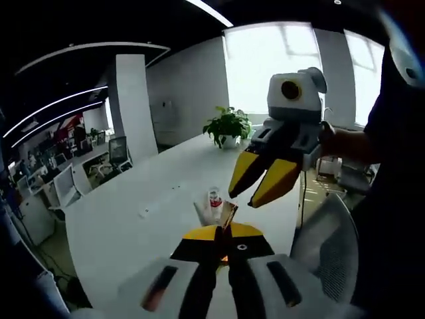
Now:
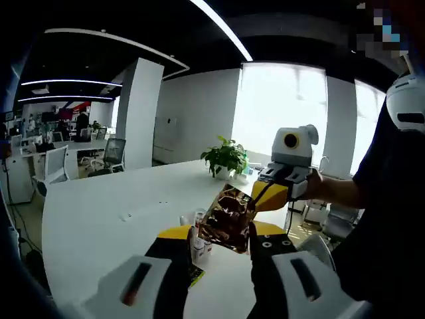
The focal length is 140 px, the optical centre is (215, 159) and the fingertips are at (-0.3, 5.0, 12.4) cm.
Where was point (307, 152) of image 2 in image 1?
[314, 104]
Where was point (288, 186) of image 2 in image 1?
[297, 161]
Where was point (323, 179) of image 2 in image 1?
[335, 131]
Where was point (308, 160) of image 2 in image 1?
[317, 114]
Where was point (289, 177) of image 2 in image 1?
[297, 143]
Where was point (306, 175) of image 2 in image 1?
[318, 136]
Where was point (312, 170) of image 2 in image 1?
[324, 125]
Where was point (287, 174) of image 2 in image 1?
[293, 139]
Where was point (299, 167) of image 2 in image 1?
[307, 124]
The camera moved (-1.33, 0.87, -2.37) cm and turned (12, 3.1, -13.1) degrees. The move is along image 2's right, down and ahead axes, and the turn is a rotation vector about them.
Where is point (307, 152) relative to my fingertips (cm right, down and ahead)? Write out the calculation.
In image 1: (314, 104)
Lens distortion: too large to triangulate
Estimated depth ≈ 19.1 cm
Right of the camera ≈ 14.9 cm
Down from the camera ≈ -1.1 cm
From the fingertips = (right, down, depth) − fingertips = (14.9, -1.1, 19.1) − (-0.3, 5.0, 12.4) = (15.2, -6.1, 6.7) cm
Would closing now pinch that exact spot? no
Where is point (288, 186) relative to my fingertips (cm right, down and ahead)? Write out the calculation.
In image 1: (297, 161)
Lens distortion: too large to triangulate
Estimated depth ≈ 17.1 cm
Right of the camera ≈ 10.1 cm
Down from the camera ≈ 3.7 cm
From the fingertips = (right, down, depth) − fingertips = (10.1, 3.7, 17.1) − (-0.3, 5.0, 12.4) = (10.4, -1.3, 4.7) cm
Would closing now pinch that exact spot? no
